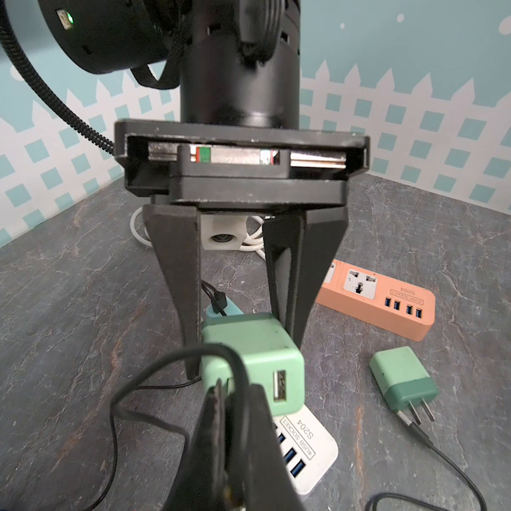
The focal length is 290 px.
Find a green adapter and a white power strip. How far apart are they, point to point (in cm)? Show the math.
Green adapter: at (408, 387), depth: about 25.7 cm
White power strip: at (309, 446), depth: about 22.7 cm
Offset in the image plane: about 10.2 cm
Depth offset = 25.7 - 22.7 = 3.0 cm
Distance = sqrt(offset in the image plane^2 + depth offset^2) = sqrt(10.2^2 + 3.0^2) = 10.6 cm
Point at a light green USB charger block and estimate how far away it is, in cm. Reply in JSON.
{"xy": [255, 334], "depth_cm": 12.2}
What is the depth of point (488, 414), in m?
0.26
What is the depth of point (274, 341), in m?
0.12
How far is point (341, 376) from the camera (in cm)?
29.3
